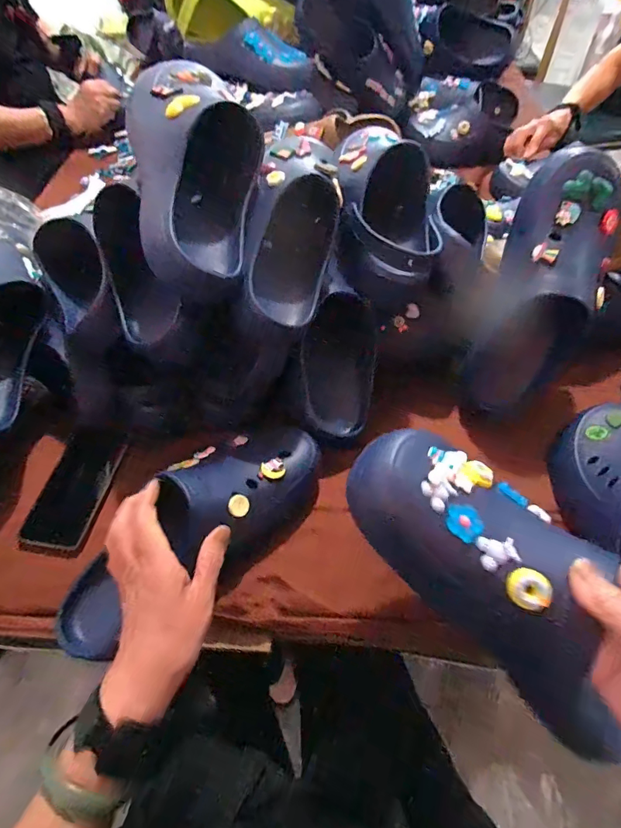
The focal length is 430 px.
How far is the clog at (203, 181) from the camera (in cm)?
41.7
